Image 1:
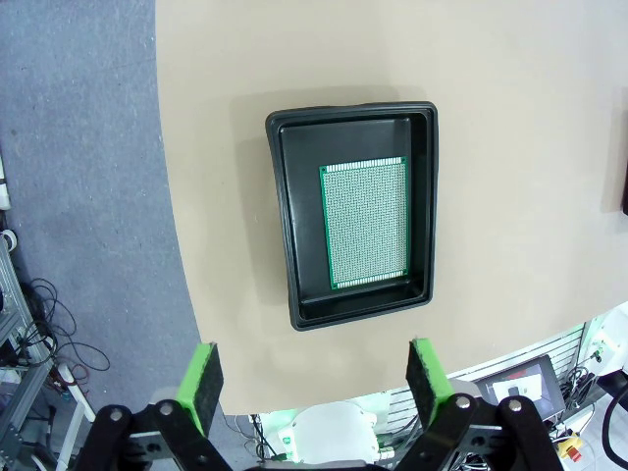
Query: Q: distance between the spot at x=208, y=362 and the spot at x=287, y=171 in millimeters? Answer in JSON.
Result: {"result_mm": 192}
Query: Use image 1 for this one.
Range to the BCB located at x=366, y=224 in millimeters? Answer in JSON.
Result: {"result_mm": 322}
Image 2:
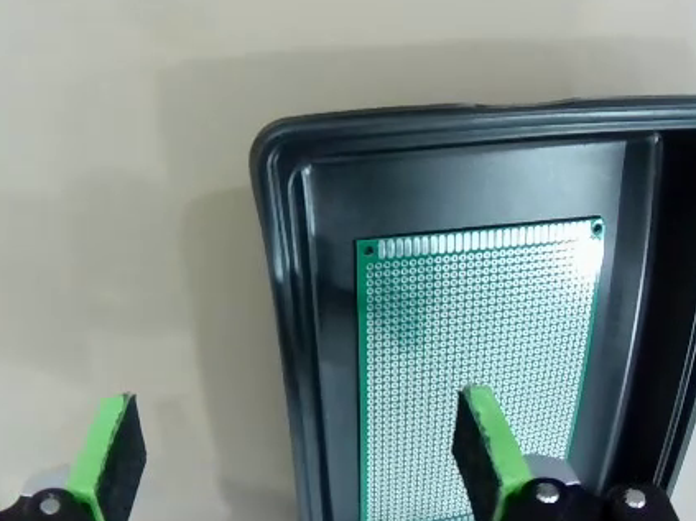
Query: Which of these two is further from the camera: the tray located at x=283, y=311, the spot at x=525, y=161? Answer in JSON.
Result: {"result": "spot at x=525, y=161"}
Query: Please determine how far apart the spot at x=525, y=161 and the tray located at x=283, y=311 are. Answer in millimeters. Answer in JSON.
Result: {"result_mm": 83}
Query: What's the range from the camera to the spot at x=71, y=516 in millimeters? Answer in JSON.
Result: {"result_mm": 90}
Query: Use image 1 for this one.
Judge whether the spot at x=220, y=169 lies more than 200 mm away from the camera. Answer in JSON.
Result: {"result": true}
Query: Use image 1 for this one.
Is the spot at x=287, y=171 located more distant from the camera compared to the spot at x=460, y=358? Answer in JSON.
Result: {"result": false}
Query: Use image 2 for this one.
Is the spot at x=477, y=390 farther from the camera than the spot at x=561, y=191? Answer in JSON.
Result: {"result": false}
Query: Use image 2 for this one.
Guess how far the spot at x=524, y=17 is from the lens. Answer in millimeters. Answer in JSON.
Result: {"result_mm": 151}
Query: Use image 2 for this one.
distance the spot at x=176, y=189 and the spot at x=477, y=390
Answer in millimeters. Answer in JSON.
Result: {"result_mm": 93}
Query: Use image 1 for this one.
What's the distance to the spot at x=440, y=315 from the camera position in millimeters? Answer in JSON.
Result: {"result_mm": 385}
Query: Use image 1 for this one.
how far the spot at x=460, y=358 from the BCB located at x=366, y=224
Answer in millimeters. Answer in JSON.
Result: {"result_mm": 246}
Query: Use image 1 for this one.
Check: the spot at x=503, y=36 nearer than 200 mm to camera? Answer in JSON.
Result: {"result": false}
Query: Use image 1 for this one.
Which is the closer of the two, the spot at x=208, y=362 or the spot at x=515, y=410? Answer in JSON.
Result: {"result": "spot at x=515, y=410"}
